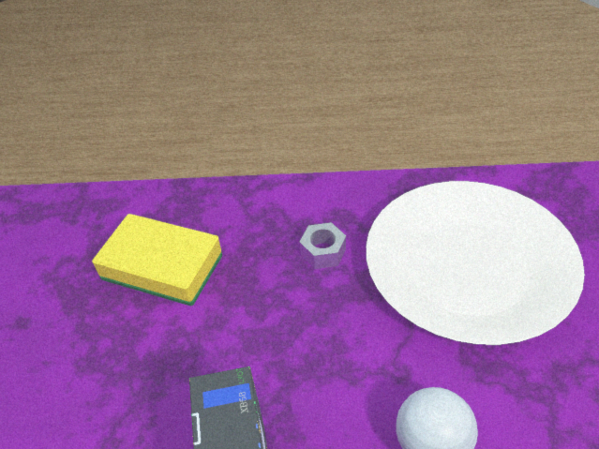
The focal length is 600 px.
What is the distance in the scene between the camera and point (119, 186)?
66.7cm

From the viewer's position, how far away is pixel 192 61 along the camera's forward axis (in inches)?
99.57

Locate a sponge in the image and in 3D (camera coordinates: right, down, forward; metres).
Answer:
[158,259], at (-0.129, 0.032, 0.552)

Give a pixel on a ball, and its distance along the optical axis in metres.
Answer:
(436,422), 0.404 metres

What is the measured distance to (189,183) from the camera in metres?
0.664

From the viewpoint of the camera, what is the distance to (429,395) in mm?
421

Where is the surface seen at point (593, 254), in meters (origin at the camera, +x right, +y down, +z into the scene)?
(0.276, 0.028, 0.563)

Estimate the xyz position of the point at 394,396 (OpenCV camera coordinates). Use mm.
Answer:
(75, 137, 479)

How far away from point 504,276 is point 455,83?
1.903 m

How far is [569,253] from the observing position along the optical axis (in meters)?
0.539

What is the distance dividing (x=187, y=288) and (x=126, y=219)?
0.111 meters

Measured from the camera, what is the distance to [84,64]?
2564 mm

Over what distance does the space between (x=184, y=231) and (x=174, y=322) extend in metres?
0.088

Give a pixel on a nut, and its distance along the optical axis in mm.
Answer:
(320,237), 586 mm

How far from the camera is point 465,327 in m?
0.502

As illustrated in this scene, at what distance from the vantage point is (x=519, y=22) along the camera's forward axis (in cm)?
259.0

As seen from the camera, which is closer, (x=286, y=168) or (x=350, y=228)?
(x=350, y=228)

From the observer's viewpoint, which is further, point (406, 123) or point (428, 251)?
point (406, 123)

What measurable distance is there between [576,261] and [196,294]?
34.1cm

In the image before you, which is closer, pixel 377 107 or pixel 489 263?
pixel 489 263

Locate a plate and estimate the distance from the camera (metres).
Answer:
(474,262), 0.560 metres
